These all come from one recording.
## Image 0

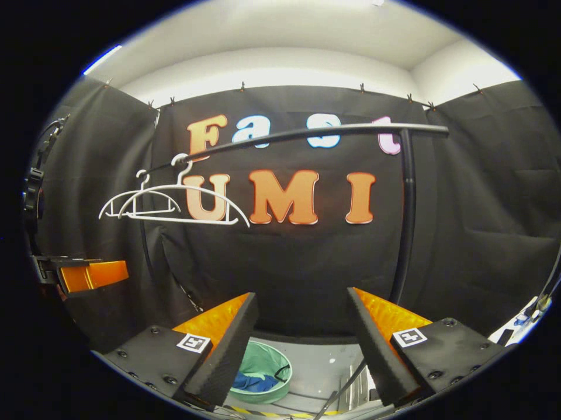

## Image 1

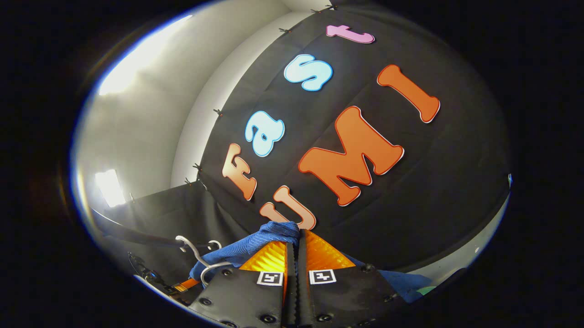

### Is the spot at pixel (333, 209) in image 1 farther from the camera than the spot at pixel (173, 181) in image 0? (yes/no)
no

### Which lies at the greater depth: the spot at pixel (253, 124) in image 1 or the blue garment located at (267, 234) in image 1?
spot at pixel (253, 124) in image 1

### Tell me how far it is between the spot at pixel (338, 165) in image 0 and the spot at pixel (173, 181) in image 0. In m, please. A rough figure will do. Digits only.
0.97

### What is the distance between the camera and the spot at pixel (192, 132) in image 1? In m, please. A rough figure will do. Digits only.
1.10

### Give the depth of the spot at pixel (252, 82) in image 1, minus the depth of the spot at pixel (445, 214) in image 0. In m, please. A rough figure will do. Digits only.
-0.14

